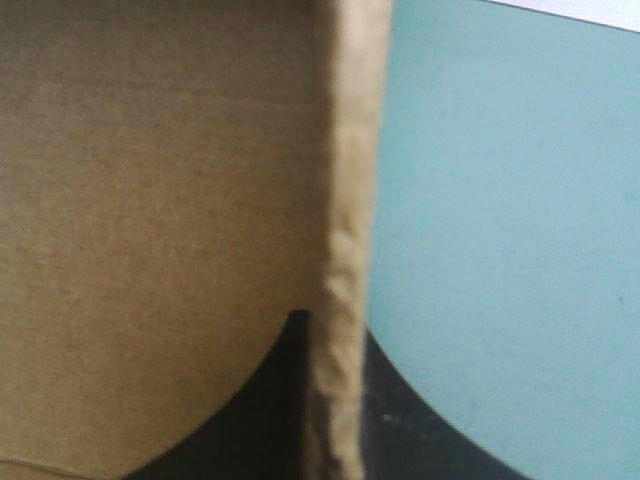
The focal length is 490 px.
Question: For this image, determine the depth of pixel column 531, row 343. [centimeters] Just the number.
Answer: 31.5

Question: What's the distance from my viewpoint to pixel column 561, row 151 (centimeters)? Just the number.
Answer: 35.1

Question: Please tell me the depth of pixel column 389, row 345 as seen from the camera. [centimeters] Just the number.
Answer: 32.4

